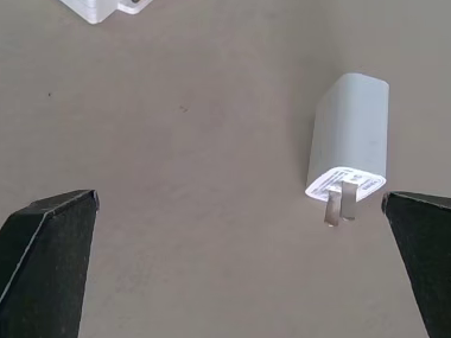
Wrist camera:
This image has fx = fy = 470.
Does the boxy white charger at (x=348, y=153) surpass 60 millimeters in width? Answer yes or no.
no

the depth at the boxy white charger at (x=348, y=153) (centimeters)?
19.9 centimeters

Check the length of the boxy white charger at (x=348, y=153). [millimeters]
66 millimeters

